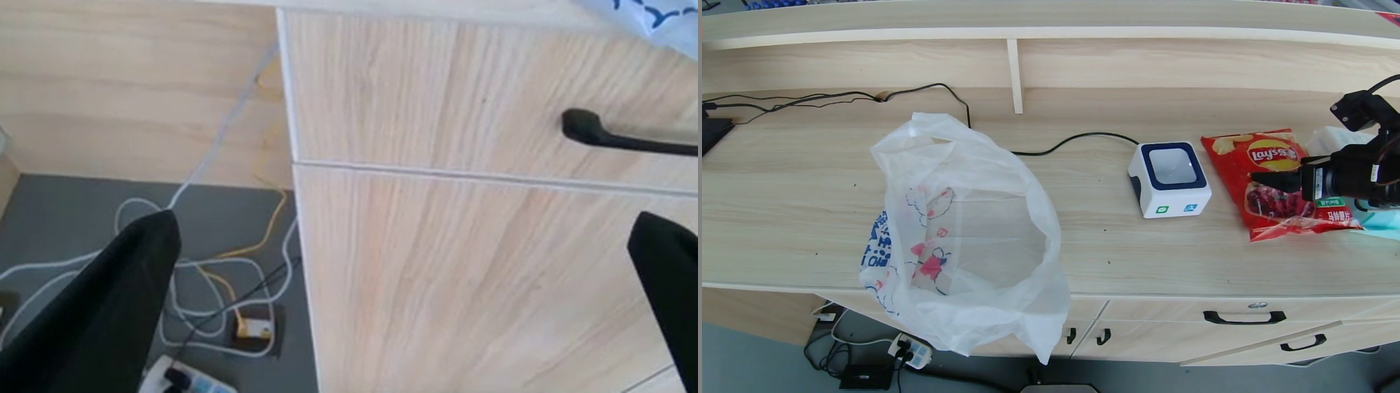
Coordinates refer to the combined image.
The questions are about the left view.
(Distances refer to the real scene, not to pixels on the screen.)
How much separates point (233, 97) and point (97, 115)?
26.0 cm

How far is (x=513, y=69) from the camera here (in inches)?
12.72

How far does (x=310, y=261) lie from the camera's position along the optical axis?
0.527 m

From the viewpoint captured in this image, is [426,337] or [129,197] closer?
[426,337]

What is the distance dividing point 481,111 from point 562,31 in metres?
0.067

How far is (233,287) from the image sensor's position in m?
1.109

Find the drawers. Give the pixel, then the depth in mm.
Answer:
[509, 277], 530 mm

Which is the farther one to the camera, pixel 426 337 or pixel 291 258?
pixel 291 258

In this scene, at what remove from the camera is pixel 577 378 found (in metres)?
0.762

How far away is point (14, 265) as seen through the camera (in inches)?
44.13

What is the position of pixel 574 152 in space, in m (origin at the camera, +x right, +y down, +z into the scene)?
(0.141, -0.027, 0.375)

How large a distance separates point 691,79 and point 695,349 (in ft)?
0.840

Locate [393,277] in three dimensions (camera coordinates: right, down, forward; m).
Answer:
(0.041, 0.077, 0.546)

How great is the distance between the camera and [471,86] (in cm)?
33.6

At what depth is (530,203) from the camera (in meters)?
0.426

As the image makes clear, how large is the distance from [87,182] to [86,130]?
0.156m

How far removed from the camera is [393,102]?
1.155 ft

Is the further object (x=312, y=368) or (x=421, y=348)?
(x=312, y=368)
